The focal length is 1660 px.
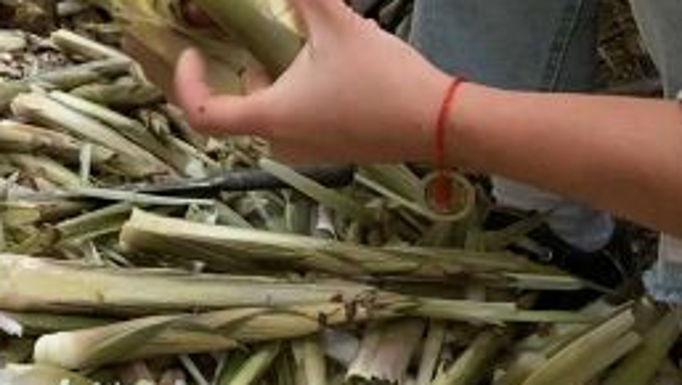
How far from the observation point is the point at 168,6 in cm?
137

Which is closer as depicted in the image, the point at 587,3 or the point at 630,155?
the point at 630,155

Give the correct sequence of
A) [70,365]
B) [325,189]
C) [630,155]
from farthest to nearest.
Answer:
[325,189] → [70,365] → [630,155]

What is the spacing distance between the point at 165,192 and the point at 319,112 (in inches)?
16.3

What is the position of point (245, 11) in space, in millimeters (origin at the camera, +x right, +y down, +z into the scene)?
(-75, -142, 1309)

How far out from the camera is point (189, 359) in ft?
4.48

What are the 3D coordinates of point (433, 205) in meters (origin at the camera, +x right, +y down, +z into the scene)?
(0.08, 0.01, 1.49)

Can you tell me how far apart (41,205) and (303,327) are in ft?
1.07

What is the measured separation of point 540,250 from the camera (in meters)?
1.51

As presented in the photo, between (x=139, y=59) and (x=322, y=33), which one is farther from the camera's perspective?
(x=139, y=59)

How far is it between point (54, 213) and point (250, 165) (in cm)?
23

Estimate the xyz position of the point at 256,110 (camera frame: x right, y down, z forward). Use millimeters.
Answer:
(-61, -59, 1198)

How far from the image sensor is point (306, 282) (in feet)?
4.63

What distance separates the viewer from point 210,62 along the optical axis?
4.42 feet

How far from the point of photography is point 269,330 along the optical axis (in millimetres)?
1350

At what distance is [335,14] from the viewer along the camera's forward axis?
3.90 ft

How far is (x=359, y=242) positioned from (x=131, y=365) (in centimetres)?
27

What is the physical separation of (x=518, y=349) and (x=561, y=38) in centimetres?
27

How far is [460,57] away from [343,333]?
0.86 ft

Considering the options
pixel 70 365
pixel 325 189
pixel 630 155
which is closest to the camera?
pixel 630 155

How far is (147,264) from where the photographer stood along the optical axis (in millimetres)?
1474

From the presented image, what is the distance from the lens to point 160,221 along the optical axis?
4.71ft

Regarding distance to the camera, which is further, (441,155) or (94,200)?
(94,200)
